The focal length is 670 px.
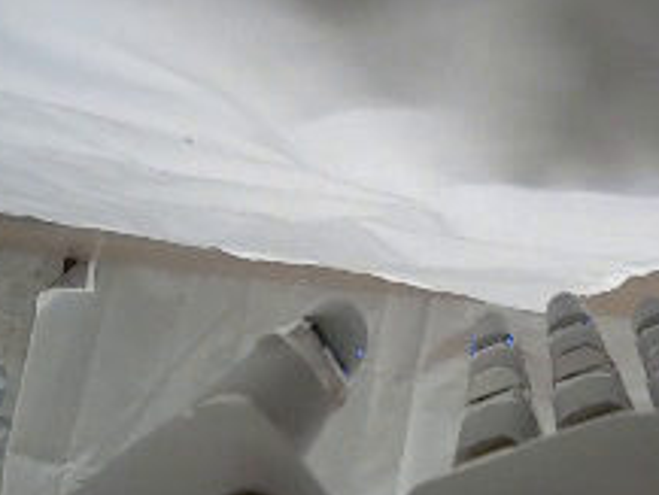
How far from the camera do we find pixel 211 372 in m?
0.85

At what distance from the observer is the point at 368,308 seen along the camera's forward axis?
2.399ft

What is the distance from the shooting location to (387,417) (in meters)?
0.69

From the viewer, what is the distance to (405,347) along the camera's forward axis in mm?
691

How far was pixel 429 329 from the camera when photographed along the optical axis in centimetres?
67.9

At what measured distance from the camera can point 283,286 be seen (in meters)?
0.80

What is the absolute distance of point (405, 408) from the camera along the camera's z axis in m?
0.67
